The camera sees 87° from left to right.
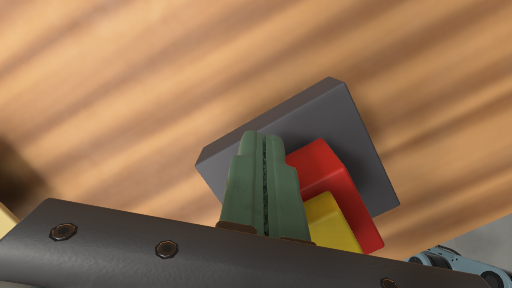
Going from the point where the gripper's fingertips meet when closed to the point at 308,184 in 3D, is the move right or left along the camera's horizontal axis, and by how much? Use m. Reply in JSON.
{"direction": "right", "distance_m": 0.026}

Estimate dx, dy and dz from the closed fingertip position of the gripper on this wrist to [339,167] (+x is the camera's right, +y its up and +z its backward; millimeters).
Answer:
(41, -10, 12)

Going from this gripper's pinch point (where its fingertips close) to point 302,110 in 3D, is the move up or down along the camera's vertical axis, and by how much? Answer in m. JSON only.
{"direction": "up", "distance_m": 0.025}

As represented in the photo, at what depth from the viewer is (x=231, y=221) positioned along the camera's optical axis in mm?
84

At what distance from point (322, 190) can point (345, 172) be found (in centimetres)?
1.5

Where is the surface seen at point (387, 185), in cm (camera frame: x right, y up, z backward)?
(9.9, -3.1, -20.3)

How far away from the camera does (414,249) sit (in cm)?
32.2

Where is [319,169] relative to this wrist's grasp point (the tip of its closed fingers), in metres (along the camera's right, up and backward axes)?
(0.033, -0.012, 0.004)

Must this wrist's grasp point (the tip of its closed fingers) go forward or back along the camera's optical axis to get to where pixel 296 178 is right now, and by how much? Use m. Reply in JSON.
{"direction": "back", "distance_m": 0.038}

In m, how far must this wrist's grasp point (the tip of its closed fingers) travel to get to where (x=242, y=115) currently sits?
0.115

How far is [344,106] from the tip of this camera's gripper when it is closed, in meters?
0.070

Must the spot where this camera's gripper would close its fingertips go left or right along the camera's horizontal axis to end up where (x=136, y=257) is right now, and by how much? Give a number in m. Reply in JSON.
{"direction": "left", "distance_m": 0.026}

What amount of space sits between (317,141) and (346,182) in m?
0.046

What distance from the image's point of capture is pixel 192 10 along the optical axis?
0.230 metres

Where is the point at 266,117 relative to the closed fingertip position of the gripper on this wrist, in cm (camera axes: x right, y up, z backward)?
(0.6, 2.2, -5.0)

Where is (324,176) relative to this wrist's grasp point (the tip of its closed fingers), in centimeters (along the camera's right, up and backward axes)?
(3.4, -1.5, 1.2)

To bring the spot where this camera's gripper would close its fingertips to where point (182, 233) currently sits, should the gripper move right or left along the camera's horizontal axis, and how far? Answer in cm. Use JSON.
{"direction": "left", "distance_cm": 1.9}

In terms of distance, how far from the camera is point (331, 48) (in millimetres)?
243

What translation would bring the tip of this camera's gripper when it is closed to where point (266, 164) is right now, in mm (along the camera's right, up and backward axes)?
(3, -7, 32)

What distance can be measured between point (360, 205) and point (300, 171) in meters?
0.037
